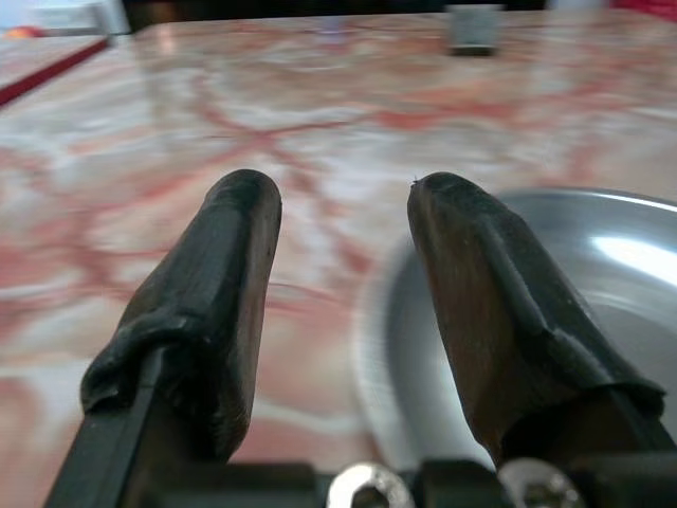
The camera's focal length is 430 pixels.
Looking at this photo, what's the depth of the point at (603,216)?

Approx. 0.210 m.

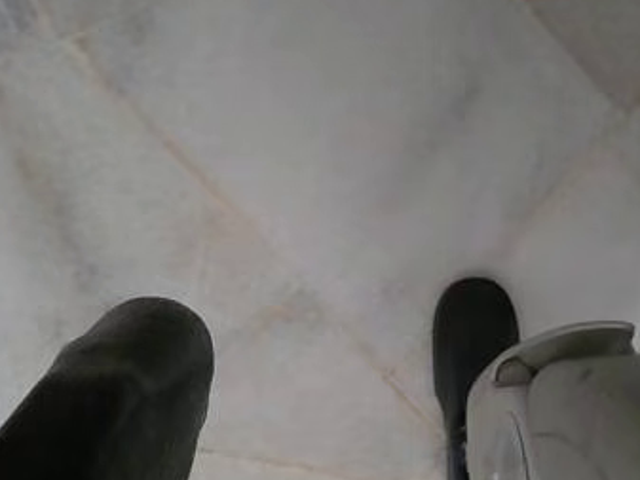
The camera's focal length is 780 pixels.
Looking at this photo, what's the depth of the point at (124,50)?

Approx. 0.568 m.

